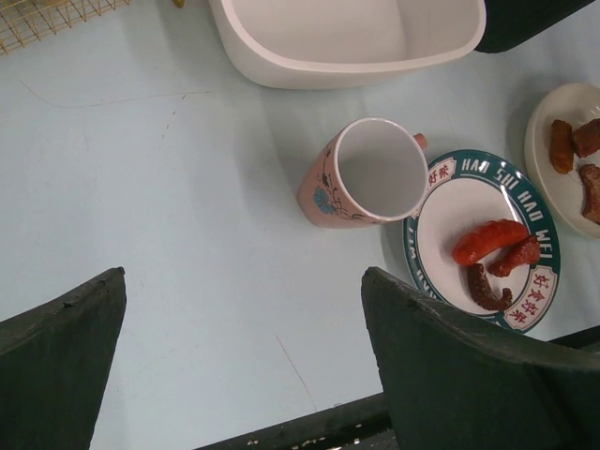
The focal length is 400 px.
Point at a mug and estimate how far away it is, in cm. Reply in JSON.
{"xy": [365, 183], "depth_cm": 37.4}
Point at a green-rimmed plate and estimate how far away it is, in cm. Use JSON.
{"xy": [480, 191], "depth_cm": 44.7}
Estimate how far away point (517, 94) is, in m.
0.499
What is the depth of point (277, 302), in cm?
36.9
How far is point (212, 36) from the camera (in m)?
0.399
